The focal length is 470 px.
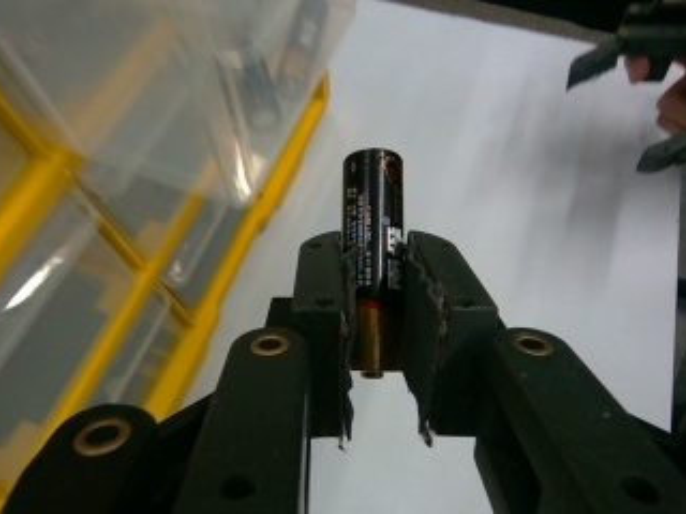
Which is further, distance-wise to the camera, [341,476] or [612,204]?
[612,204]

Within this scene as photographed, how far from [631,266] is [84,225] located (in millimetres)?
400

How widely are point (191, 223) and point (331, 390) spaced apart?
22.2 cm

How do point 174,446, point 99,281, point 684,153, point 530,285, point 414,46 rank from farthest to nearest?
1. point 414,46
2. point 530,285
3. point 684,153
4. point 99,281
5. point 174,446

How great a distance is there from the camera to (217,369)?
0.346 m

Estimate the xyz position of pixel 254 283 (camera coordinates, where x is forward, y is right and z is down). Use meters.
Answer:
(0.378, -0.073, 0.022)

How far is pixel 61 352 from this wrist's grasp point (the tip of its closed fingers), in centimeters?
17.1

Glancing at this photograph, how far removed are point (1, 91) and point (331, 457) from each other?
0.279 meters

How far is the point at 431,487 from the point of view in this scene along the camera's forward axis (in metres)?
0.313

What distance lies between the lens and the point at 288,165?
402 millimetres

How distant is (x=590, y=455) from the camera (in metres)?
0.051

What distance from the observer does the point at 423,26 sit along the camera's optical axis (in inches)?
20.50

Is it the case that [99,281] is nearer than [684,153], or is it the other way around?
[99,281]

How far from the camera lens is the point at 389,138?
1.471 ft

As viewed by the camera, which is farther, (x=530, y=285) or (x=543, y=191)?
(x=543, y=191)

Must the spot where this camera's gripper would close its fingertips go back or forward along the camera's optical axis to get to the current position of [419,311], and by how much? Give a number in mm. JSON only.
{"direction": "back", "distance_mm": 23}

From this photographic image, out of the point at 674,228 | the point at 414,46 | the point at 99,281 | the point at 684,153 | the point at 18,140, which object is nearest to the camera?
the point at 18,140

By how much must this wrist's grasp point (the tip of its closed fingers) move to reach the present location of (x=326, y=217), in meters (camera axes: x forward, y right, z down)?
(0.295, -0.021, -0.041)

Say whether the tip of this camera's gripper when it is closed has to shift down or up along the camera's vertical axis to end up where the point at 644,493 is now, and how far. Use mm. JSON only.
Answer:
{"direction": "down", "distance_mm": 18}

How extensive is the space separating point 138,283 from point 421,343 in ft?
0.676

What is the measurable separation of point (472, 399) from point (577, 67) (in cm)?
34.3

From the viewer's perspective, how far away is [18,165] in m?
0.162

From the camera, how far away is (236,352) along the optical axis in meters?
0.069

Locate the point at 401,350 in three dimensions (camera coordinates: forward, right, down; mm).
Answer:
(100, 13, 20)

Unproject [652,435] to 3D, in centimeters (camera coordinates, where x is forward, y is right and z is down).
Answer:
(6.5, 4.3, 2.5)

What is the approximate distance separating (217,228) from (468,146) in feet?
0.831

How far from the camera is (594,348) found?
35.8cm
